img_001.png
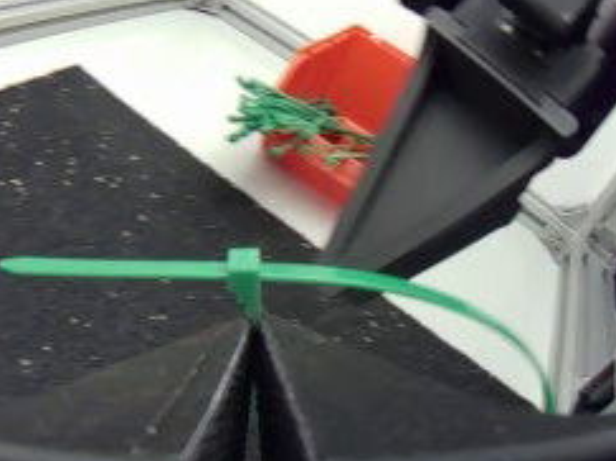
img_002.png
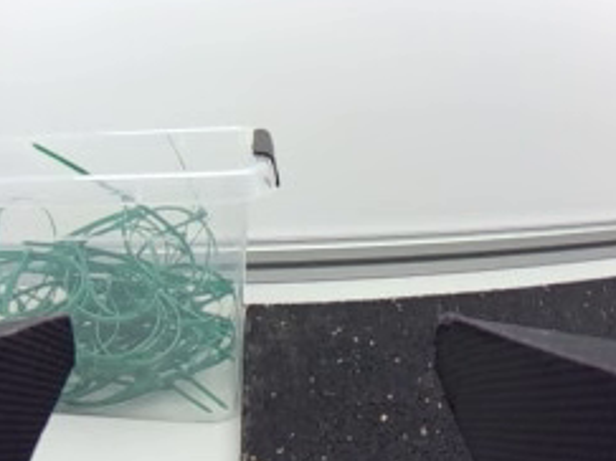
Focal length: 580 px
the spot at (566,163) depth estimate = 65.6 centimetres
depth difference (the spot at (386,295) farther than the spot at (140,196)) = 28.1 centimetres
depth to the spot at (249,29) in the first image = 84.5 centimetres
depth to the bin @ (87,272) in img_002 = 32.4 centimetres
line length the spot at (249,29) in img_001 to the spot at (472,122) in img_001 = 73.6 centimetres
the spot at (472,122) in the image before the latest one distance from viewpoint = 17.7 centimetres
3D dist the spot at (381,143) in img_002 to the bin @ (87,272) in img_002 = 38.7 centimetres
